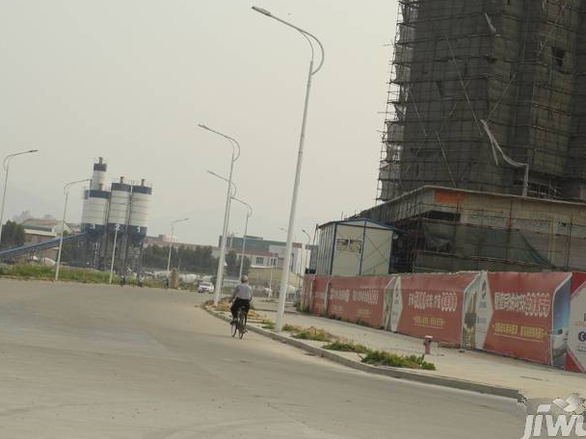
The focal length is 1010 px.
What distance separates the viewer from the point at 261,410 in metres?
11.6

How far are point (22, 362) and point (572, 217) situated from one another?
48221 millimetres

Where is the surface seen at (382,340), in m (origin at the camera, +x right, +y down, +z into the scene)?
(2.77, 3.76, 31.48)

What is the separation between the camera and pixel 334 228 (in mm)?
64917

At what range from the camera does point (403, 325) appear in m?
37.0

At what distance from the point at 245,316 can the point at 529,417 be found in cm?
1526

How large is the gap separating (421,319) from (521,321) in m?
8.91

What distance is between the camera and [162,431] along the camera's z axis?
9.21 m

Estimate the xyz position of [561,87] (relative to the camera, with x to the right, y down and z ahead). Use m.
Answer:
(18.47, -9.12, 69.04)

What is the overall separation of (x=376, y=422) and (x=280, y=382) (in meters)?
4.15

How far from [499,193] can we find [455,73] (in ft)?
32.3

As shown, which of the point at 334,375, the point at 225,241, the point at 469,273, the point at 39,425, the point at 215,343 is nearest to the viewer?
the point at 39,425

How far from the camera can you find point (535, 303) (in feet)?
81.9

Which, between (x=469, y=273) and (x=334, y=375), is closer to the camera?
(x=334, y=375)

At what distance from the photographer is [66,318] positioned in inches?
1126

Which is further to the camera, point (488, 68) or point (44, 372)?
point (488, 68)

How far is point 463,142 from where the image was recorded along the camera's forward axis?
2656 inches

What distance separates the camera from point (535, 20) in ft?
227

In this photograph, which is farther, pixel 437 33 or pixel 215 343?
pixel 437 33

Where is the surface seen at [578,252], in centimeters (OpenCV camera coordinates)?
(1650, 192, 5808)

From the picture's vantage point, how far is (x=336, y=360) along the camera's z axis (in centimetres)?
2264

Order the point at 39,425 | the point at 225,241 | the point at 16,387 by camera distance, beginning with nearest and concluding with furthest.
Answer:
1. the point at 39,425
2. the point at 16,387
3. the point at 225,241

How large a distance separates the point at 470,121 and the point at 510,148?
346 centimetres
